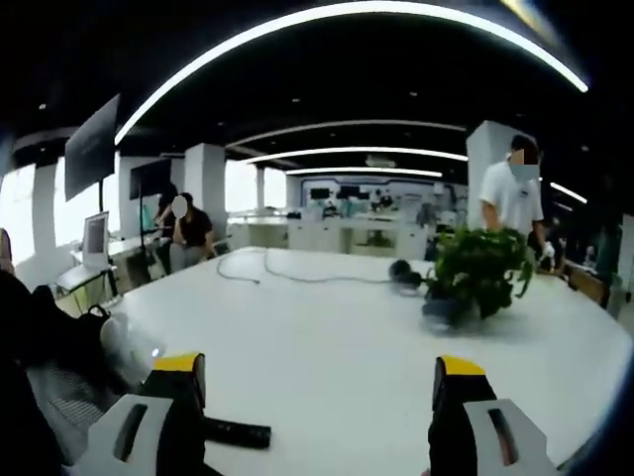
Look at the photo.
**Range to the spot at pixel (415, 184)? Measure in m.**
4.247 m.

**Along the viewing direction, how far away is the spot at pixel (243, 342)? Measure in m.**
0.430 m.

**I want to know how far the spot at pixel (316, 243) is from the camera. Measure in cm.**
292.0 cm.

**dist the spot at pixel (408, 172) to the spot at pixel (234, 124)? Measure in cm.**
383.4 cm.

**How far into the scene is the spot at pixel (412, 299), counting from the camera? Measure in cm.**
63.2 cm.

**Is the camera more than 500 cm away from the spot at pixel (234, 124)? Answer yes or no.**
No.

